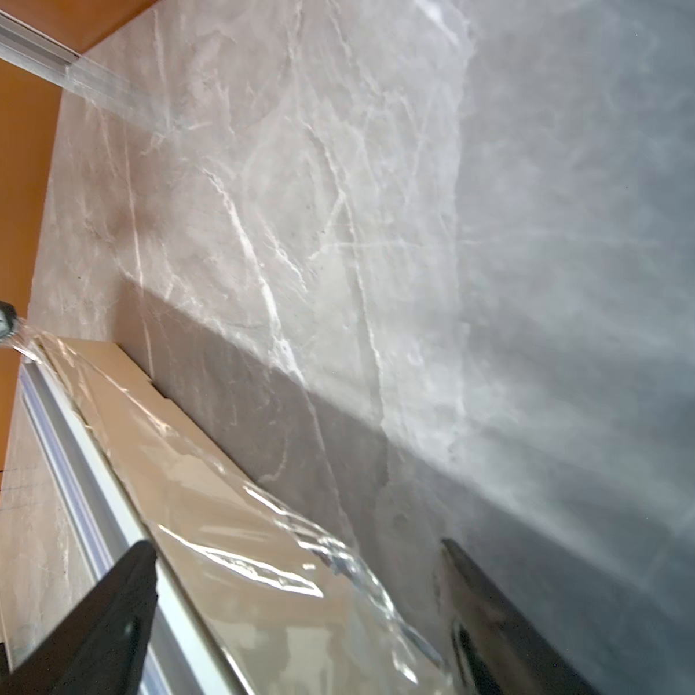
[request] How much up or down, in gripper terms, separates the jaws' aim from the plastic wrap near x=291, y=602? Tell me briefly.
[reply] 2.0in down in the tool frame.
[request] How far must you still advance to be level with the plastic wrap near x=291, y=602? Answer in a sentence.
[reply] I'd say 0.8in.
